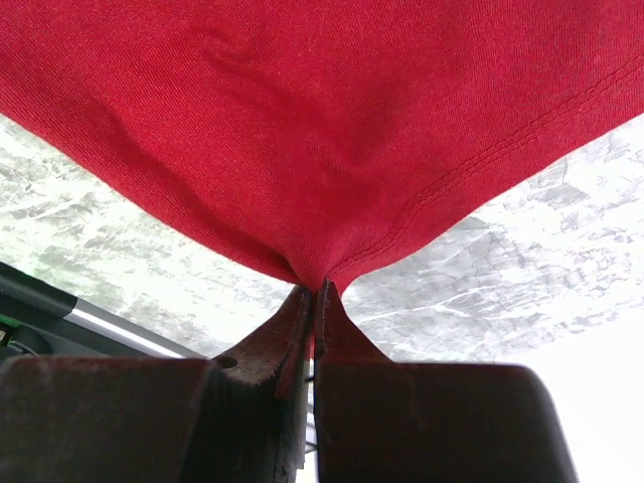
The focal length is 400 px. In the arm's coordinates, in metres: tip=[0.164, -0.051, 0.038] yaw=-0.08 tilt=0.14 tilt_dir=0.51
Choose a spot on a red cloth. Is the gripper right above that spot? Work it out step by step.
Red cloth: at (312, 138)
Spot straight below the gripper: (313, 270)
Gap right in the image ≈ 0.003 m
Gap up in the image ≈ 0.045 m
Image right, in the arm's axes = (cos(yaw), sin(yaw)) = (cos(-0.08), sin(-0.08)) = (0.997, -0.080)
Image up, in the arm's axes = (-sin(yaw), cos(yaw)) = (0.080, 0.997)
Move = gap right · image right + gap up · image up = 0.003 · (0.997, -0.080) + 0.045 · (0.080, 0.997) = (0.007, 0.045) m
Goal = tip + move = (0.164, -0.051) + (0.007, 0.045) = (0.171, -0.006) m
Length of the move = √(0.007² + 0.045²) = 0.046 m
Lined up (within 0.02 m)? 0.046 ≥ 0.02, so no
